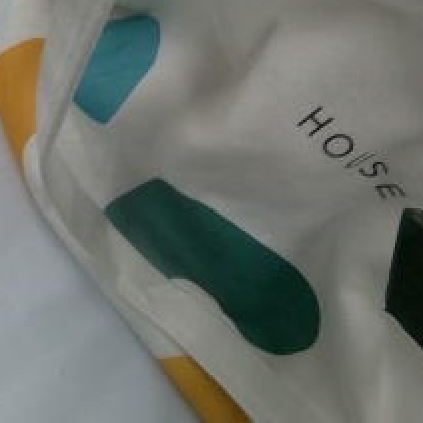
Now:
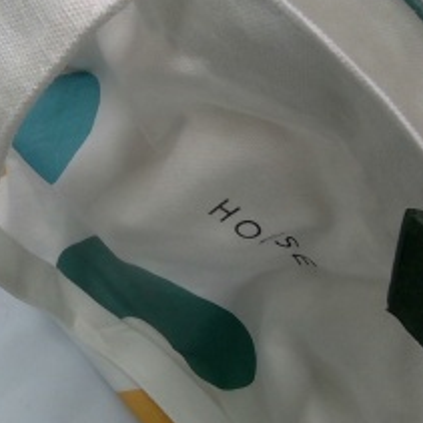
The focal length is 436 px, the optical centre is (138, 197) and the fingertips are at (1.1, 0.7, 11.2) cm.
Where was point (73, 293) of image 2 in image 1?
[120, 246]
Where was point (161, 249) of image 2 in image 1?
[233, 177]
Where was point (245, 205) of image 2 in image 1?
[340, 114]
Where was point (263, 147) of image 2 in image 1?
[371, 38]
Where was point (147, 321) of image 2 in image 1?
[196, 282]
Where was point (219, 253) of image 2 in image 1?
[298, 180]
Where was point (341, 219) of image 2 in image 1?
out of view
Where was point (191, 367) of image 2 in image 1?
[241, 332]
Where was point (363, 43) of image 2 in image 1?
out of view
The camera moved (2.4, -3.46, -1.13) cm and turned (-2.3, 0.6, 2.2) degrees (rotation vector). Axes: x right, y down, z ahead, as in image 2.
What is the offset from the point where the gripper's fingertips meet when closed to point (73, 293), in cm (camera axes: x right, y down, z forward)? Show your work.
Same point in image 1: (120, 246)
Lens distortion: small
Without the rotation = (120, 246) rotated by (2.3, -0.6, -2.2) degrees = (117, 229)
Shift in y = 229 - 293 = -64 px
Pixels from centre = 229 - 197 = 32 px
Depth = (focal length × move down - pixels from centre × move ahead) / shift = (436 × (-3.46) - 32 × (-1.13)) / (-64) = (-1508.56 - (-36.16)) / (-64) = -1472.4 / (-64) = 23.0 cm
Right of the camera = (x - centre x) × depth / focal length = (73 - 138) × 23.0 / 436 = -3.4 cm
Down from the camera = (y - centre y) × depth / focal length = (293 - 197) × 23.0 / 436 = 5.1 cm
From the fingertips = (right, down, depth) - fingertips = (-3.4, 5.1, 23.0) - (1.1, 0.7, 11.2) = (-4.5, 4.4, 11.8) cm
Would the fingertips close on that exact spot? no
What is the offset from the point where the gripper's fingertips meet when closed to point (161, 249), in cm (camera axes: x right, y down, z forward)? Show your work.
Same point in image 1: (233, 177)
Lens distortion: small
Without the rotation = (233, 177) rotated by (2.3, -0.6, -2.2) degrees = (227, 156)
Shift in y = 156 - 249 = -93 px
Pixels from centre = 156 - 197 = -41 px
Depth = (focal length × move down - pixels from centre × move ahead) / shift = (436 × (-3.46) - (-41) × (-1.13)) / (-93) = (-1508.56 - 46.33) / (-93) = -1554.89 / (-93) = 16.7 cm
Right of the camera = (x - centre x) × depth / focal length = (161 - 138) × 16.7 / 436 = 0.9 cm
Down from the camera = (y - centre y) × depth / focal length = (249 - 197) × 16.7 / 436 = 2.0 cm
From the fingertips = (right, down, depth) - fingertips = (0.9, 2.0, 16.7) - (1.1, 0.7, 11.2) = (-0.2, 1.3, 5.5) cm
Would the fingertips close on that exact spot? no
